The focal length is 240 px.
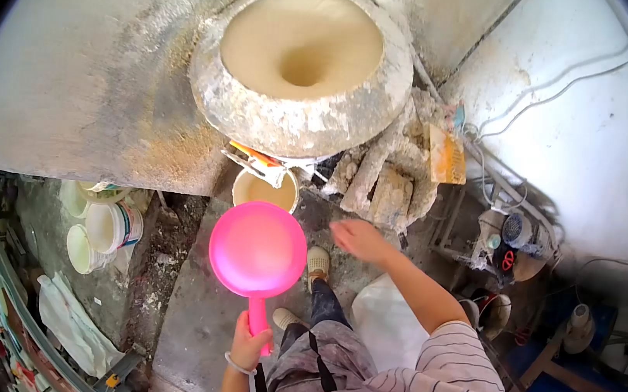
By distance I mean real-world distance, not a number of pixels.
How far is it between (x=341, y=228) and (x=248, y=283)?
21.5 centimetres

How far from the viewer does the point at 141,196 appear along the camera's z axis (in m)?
1.06

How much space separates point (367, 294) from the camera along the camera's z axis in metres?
1.10

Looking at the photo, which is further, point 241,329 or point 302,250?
point 302,250

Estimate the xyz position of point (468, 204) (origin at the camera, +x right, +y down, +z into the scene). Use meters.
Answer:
(0.812, 0.038, 1.065)

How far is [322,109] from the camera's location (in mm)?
411

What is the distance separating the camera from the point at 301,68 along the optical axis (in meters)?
0.54

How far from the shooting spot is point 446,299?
1.094 ft

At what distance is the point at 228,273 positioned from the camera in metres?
0.43

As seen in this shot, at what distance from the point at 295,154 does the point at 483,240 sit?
2.977 feet

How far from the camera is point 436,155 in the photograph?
0.54m

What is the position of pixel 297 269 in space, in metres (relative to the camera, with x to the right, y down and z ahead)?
(-0.034, 0.143, 0.449)

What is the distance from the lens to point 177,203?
3.934 ft

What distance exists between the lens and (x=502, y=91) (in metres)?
0.48

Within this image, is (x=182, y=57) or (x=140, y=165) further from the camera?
(x=140, y=165)

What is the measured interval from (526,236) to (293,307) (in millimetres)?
1180

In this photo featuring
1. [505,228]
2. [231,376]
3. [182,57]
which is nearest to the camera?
[231,376]

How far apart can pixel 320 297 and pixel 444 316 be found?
2.200ft

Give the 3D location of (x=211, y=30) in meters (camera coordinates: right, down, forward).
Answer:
(-0.252, -0.405, 0.439)

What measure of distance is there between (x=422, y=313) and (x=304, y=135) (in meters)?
0.39

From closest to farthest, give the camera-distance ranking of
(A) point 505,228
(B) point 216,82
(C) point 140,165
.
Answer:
1. (B) point 216,82
2. (C) point 140,165
3. (A) point 505,228

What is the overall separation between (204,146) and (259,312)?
683 mm

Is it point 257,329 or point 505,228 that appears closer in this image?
point 257,329
